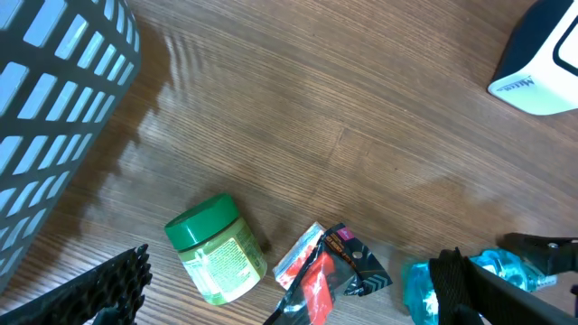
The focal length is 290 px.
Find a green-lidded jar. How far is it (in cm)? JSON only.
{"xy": [211, 238], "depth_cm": 24.4}
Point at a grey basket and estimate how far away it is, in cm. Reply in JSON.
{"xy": [70, 51], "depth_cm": 15.5}
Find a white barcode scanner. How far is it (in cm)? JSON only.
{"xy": [535, 82], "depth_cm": 30.0}
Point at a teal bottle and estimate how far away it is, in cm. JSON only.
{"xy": [497, 260], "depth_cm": 30.9}
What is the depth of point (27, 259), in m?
0.28
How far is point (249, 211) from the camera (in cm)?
31.4
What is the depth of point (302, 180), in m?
0.32
